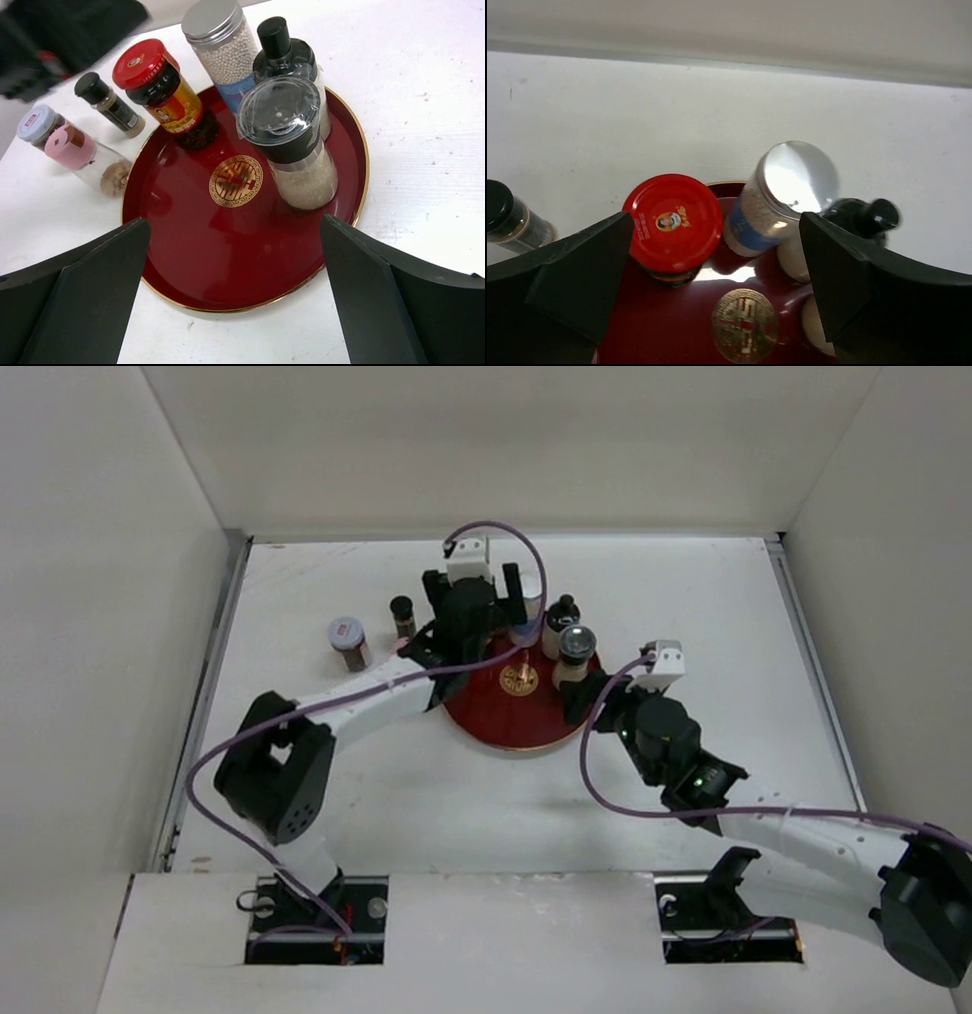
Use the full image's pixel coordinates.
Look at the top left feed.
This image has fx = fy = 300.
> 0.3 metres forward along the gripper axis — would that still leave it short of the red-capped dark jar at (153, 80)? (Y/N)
N
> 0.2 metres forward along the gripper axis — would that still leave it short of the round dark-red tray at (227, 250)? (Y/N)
N
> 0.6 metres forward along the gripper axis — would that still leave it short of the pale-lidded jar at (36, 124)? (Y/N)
N
